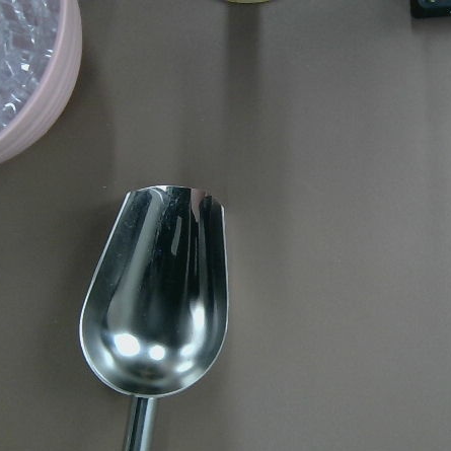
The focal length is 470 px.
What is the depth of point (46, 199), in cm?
35.4
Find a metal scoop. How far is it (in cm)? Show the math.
Pixel: (153, 316)
Endpoints: (80, 336), (223, 336)
Size in the image = 223 − 80 = 143 px
Real size ≈ 9.4 cm
Distance = focal length × real size ÷ size in the image = 470 × 9.4 ÷ 143 = 30.9 cm
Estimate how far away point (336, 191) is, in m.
0.357
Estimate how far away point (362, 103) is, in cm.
35.8
